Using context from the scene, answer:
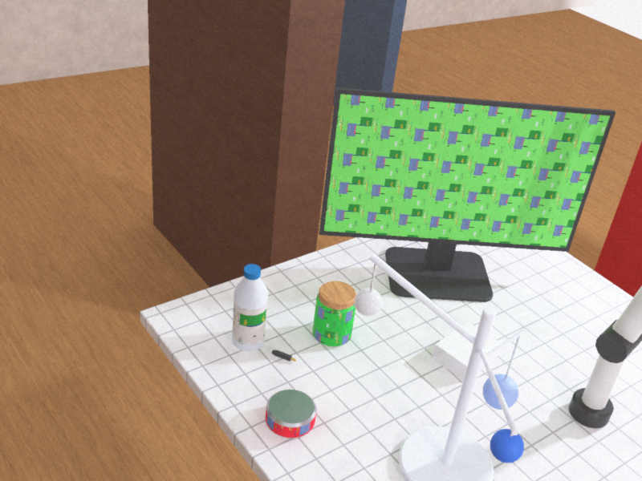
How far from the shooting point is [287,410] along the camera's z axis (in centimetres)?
134.8

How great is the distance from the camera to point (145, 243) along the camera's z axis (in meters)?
3.23

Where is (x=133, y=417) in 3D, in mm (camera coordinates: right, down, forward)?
(-577, 545, 2490)

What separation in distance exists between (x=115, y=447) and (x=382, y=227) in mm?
1208

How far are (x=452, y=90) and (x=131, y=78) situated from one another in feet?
6.02

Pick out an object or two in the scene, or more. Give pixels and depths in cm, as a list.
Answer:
- bottle (249, 310): 144.8 cm

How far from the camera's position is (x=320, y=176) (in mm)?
2507

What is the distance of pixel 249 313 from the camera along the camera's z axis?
145.2 centimetres

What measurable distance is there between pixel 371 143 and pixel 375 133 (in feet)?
0.07

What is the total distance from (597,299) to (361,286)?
0.51 metres

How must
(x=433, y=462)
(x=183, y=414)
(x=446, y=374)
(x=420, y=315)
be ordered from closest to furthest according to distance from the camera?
1. (x=433, y=462)
2. (x=446, y=374)
3. (x=420, y=315)
4. (x=183, y=414)

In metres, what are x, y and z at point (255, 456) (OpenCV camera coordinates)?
(-0.106, 0.349, 1.306)

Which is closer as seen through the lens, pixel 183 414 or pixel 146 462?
pixel 146 462

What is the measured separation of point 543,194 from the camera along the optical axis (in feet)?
5.36

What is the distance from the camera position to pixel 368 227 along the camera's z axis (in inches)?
65.85

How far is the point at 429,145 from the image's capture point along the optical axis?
5.133ft

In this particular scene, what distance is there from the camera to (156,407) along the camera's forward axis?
2531 millimetres

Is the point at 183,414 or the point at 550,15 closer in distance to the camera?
the point at 183,414
